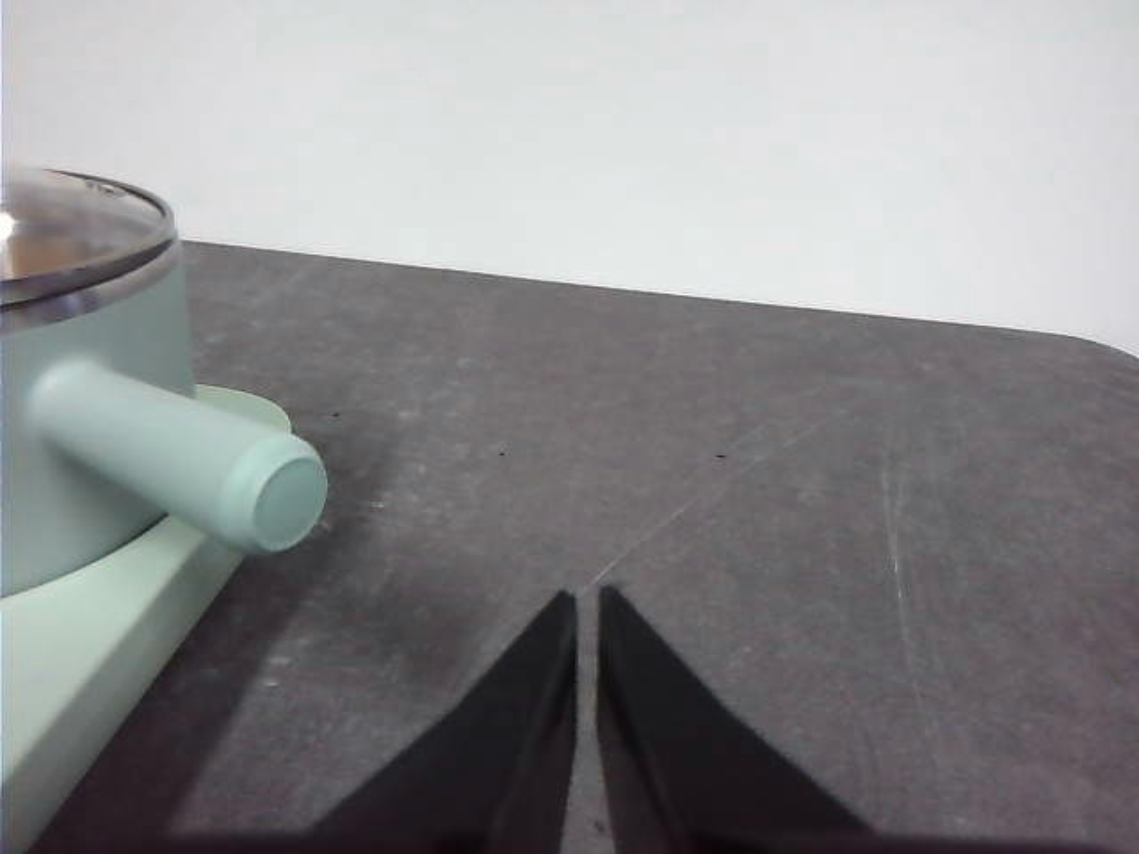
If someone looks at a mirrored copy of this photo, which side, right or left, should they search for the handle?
right
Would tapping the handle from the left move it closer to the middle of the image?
yes
